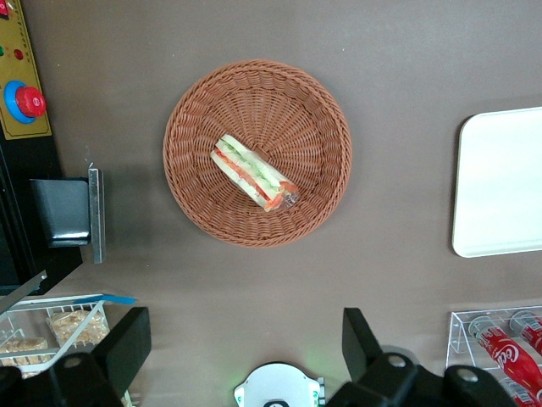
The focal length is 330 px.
Prompt: Tell me the distance from the viewpoint to the round reddish-brown wicker basket seen at (262, 102). In m, please.
Response: Roughly 0.526 meters

Prompt: Teleop here, how wide is the round reddish-brown wicker basket seen at (262, 102) so I can set the jaws? In m, please.
Response: Roughly 0.290 meters

